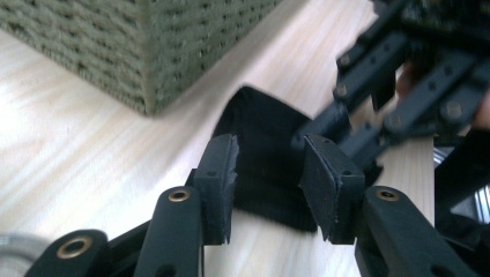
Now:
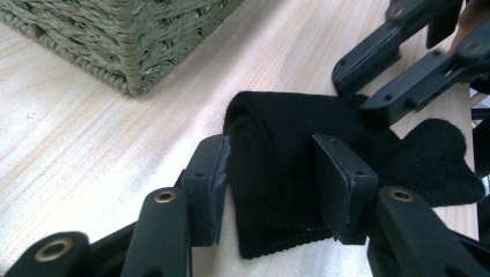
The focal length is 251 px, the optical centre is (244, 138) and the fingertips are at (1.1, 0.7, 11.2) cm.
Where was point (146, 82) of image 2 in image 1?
[159, 106]
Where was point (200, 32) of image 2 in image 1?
[202, 67]
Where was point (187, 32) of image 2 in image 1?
[192, 68]
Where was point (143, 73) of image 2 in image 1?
[158, 98]
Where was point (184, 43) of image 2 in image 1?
[189, 76]
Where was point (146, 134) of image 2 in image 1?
[158, 145]
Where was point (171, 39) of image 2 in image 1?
[180, 73]
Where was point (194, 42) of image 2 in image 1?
[197, 75]
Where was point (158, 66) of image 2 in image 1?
[169, 93]
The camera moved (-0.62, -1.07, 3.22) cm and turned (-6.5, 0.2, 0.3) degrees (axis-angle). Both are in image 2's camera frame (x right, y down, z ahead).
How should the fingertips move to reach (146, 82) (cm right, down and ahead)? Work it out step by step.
In image 1: (159, 106)
Lens distortion: small
Corrected for the turn = (159, 106) rotated by (6.5, -0.2, -0.3) degrees = (156, 77)
Parallax in x = 156 - 146 = 10 px
Pixels from centre = 156 - 244 = -88 px
Depth = (focal length × move right - pixels from centre × move ahead) / parallax = (251 × (-0.62) - (-88) × 3.22) / 10 = (-155.62 - (-283.36)) / 10 = 127.74 / 10 = 12.8 cm
Right of the camera = (x - centre x) × depth / focal length = (146 - 244) × 12.8 / 251 = -5.0 cm
Down from the camera = (y - centre y) × depth / focal length = (82 - 138) × 12.8 / 251 = -2.9 cm
From the fingertips = (right, down, depth) - fingertips = (-5.0, -2.9, 12.8) - (1.1, 0.7, 11.2) = (-6.1, -3.6, 1.6) cm
Between the fingers? no
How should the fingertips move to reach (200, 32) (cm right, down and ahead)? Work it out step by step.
In image 1: (202, 67)
Lens distortion: small
Corrected for the turn = (202, 67) rotated by (6.5, -0.2, -0.3) degrees = (199, 35)
Parallax in y = 35 - 32 = 3 px, too small to triangulate
Depth ≈ 15.0 cm
Right of the camera = (x - centre x) × depth / focal length = (200 - 244) × 15.0 / 251 = -2.6 cm
Down from the camera = (y - centre y) × depth / focal length = (32 - 138) × 15.0 / 251 = -6.3 cm
From the fingertips = (right, down, depth) - fingertips = (-2.6, -6.3, 15.0) - (1.1, 0.7, 11.2) = (-3.7, -7.0, 3.8) cm
Between the fingers? no
